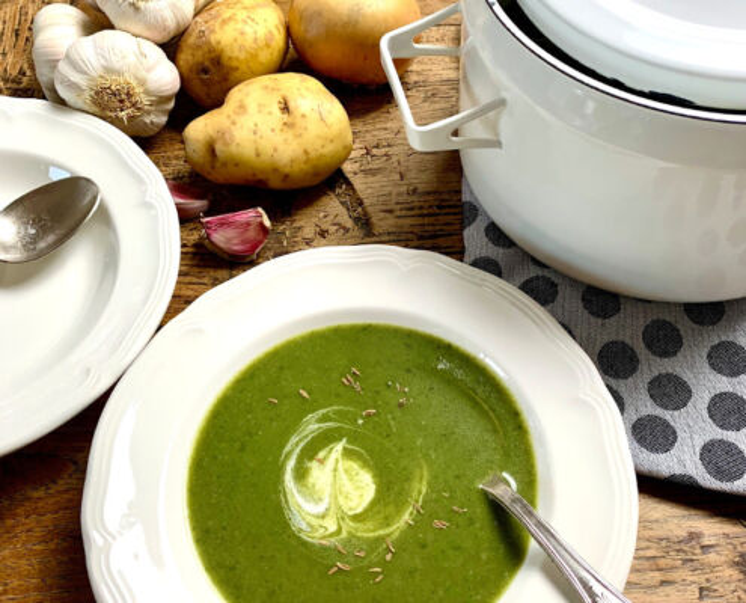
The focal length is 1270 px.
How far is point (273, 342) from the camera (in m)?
0.562
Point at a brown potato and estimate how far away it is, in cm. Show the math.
Location: (272, 134)
Opposite edges: (186, 148), (348, 122)
Apparent size = √((348 - 186)² + (148 - 122)²) = 164 px
True size ≈ 7.8 cm
Distance from the camera = focal length × true size / apparent size = 1270 × 7.8 / 164 = 60.4 cm
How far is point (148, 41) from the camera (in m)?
0.619
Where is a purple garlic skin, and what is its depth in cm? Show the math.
Location: (237, 234)
Opposite edges: (205, 238), (270, 229)
Apparent size = √((270 - 205)² + (238 - 229)²) = 66 px
True size ≈ 3.1 cm
Distance from the camera = focal length × true size / apparent size = 1270 × 3.1 / 66 = 59.7 cm
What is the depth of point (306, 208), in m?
0.619
